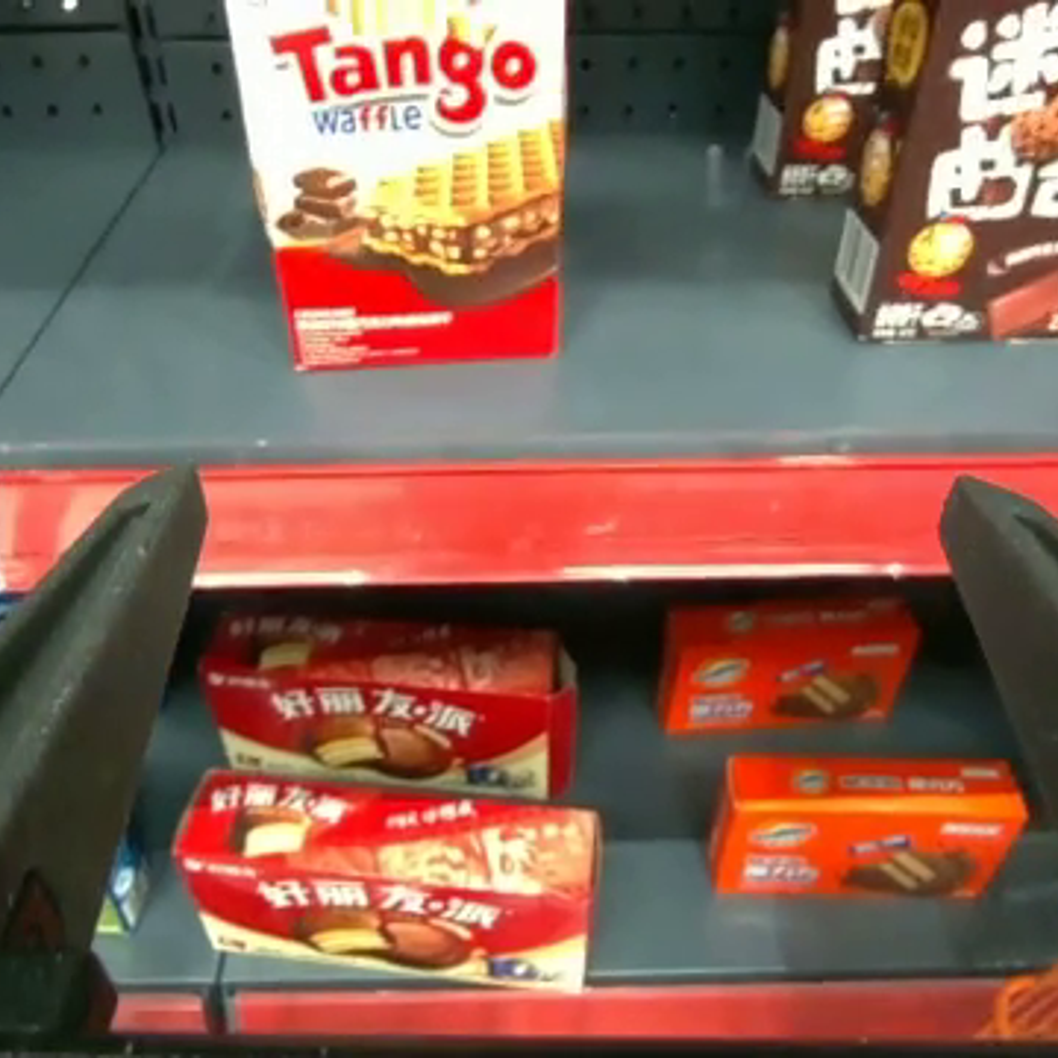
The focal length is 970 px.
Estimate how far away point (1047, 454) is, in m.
0.337
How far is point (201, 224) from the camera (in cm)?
45.7
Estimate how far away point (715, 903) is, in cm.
64.0
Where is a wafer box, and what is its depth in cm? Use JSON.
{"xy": [401, 177], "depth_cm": 32.3}
